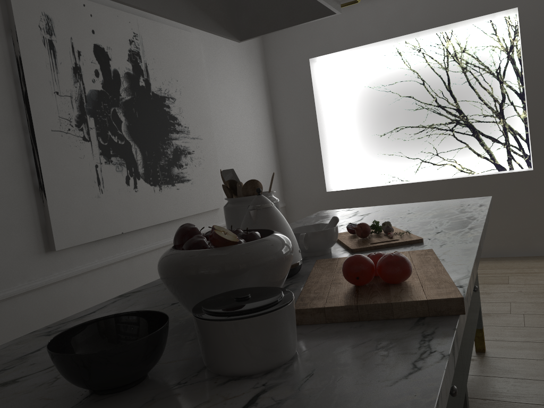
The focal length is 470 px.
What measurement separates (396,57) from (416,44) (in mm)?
205

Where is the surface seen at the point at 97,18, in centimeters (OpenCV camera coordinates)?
(-99, -105, 267)

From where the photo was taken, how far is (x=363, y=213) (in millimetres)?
2247

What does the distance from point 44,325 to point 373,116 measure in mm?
3468

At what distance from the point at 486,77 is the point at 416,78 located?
599mm

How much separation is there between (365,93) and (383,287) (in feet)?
13.1

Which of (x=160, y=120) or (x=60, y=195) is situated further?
(x=160, y=120)

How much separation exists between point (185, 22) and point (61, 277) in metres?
1.51

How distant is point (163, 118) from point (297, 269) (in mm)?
2190

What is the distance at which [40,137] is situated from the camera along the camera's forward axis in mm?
2283

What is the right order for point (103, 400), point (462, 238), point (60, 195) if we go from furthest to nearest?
point (60, 195)
point (462, 238)
point (103, 400)

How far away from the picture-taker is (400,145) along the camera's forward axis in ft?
14.9

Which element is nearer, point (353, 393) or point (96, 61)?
point (353, 393)

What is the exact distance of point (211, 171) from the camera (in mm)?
3548

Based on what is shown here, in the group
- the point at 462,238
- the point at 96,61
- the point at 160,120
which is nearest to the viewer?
the point at 462,238

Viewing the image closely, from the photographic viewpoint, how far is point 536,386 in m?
1.87

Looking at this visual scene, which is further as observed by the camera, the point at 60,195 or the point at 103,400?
the point at 60,195

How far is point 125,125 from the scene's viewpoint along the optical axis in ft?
9.16

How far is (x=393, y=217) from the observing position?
2.00 meters

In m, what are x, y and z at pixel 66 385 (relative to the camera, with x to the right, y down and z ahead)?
(-0.31, 0.28, 0.72)

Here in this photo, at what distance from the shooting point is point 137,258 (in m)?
2.85

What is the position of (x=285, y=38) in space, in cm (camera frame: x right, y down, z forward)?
(12, -158, 449)

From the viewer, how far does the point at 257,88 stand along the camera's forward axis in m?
4.41
